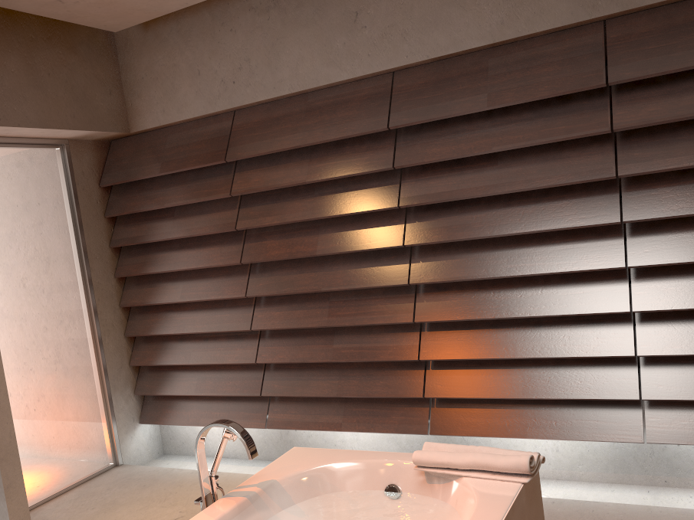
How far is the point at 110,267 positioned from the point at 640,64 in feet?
10.3

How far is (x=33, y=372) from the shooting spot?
369 cm

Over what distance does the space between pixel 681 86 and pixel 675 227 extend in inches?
22.2

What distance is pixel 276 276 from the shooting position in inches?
147

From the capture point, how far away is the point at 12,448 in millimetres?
2968

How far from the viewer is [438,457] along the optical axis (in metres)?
2.11

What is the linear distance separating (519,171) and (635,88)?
57 centimetres

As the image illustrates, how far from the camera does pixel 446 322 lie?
3346 mm

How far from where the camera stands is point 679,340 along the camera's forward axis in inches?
111

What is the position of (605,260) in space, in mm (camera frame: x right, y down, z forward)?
(1094, 3, 2903)

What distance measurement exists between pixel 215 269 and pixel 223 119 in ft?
2.83

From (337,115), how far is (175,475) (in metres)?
2.20

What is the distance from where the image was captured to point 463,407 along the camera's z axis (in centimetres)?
333

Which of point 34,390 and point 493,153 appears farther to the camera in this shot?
point 34,390

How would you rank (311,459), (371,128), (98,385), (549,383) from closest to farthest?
(311,459)
(549,383)
(371,128)
(98,385)

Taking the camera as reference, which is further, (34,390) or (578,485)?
(34,390)

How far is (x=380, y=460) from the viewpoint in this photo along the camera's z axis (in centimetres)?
229

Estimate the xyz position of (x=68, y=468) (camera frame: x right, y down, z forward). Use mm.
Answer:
(-1587, 1189, 3834)

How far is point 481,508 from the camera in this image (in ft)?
6.01

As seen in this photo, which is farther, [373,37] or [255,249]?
[255,249]

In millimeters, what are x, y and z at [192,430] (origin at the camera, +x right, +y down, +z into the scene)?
(-992, 1089, 4322)

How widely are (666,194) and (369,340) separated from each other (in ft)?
5.07

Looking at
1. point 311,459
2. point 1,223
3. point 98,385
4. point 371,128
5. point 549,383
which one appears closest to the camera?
point 311,459
